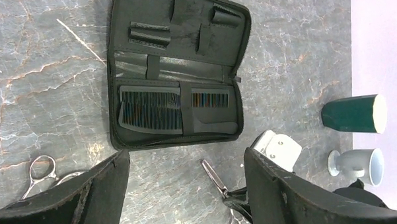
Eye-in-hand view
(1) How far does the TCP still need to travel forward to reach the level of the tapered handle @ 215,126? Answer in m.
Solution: About 0.17 m
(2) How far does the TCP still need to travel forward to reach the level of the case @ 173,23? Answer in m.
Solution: About 0.23 m
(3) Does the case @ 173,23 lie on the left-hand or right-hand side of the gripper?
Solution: Left
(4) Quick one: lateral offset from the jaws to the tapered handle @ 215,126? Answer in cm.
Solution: Right: 4 cm
